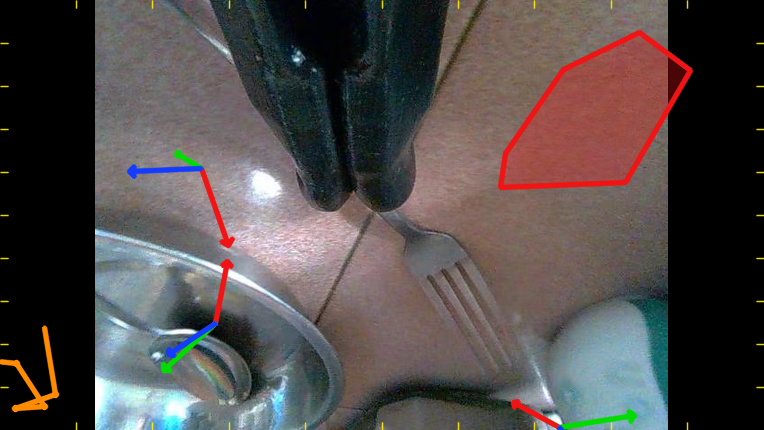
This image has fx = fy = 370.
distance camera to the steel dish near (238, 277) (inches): 3.8
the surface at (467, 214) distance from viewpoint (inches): 4.8
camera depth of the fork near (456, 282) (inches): 5.7
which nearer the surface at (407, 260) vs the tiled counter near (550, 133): tiled counter near (550, 133)
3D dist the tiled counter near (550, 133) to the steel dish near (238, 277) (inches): 3.9
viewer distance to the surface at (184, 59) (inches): 3.4
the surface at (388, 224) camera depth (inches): 4.9
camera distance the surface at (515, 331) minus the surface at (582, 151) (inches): 2.1
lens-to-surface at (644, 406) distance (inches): 4.8
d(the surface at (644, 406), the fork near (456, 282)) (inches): 2.9
